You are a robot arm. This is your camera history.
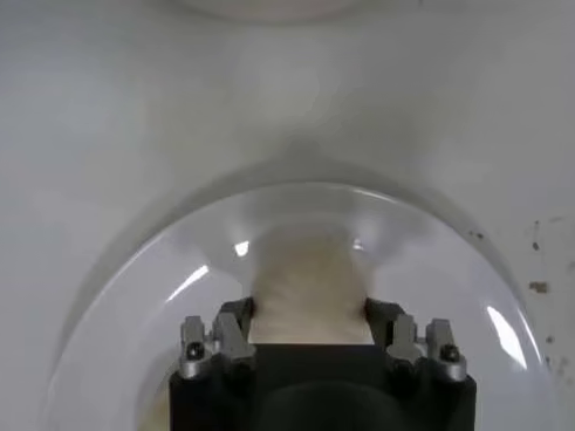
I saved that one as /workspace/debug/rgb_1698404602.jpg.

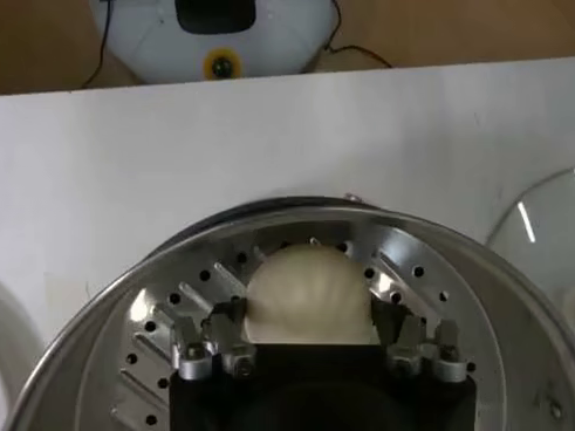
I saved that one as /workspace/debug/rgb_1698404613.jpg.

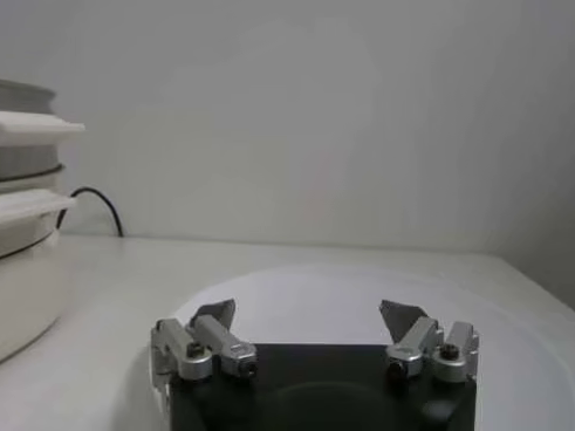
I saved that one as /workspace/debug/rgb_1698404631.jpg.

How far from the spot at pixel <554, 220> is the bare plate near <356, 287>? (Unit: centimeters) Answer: I get 40.4 centimeters.
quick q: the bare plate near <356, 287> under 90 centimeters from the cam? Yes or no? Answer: yes
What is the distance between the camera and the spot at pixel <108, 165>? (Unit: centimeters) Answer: Somewhere near 64.7 centimeters.
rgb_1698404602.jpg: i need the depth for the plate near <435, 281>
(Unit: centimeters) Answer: Around 25.5 centimeters.
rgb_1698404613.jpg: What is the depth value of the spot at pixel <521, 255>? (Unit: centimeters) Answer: The depth is 41.1 centimeters.
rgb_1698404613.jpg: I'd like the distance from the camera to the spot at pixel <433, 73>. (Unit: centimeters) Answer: That's 39.4 centimeters.
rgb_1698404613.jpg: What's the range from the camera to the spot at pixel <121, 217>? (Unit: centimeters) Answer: About 36.9 centimeters from the camera.
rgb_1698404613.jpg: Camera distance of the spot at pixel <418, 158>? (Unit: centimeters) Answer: Approximately 39.7 centimeters.
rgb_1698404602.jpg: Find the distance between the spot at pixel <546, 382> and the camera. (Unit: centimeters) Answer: Close to 25.2 centimeters.
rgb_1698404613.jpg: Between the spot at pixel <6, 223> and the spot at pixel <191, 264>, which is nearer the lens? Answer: It's the spot at pixel <191, 264>.
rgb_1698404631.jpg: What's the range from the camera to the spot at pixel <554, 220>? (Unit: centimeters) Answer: 61.8 centimeters.
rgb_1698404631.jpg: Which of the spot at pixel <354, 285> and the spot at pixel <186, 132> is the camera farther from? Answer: The spot at pixel <186, 132> is the farther one.
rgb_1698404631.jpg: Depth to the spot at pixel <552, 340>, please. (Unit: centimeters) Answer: Depth: 36.8 centimeters.
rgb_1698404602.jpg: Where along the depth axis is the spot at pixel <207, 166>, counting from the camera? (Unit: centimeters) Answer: 26.3 centimeters or so.
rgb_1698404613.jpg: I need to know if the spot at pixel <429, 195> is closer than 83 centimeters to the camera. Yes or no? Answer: yes
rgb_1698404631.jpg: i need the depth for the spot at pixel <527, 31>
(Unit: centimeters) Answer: Maybe 55.0 centimeters.
